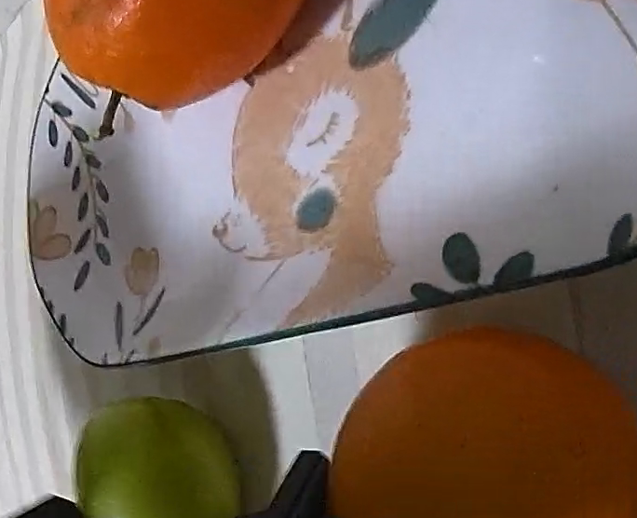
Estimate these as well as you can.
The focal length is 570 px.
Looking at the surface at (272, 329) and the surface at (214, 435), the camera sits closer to the surface at (272, 329).
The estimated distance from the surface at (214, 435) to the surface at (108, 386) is 8.4 cm.
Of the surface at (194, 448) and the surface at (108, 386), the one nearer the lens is the surface at (194, 448).
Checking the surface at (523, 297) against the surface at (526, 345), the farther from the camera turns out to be the surface at (523, 297).
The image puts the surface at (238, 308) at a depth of 15.2 cm.
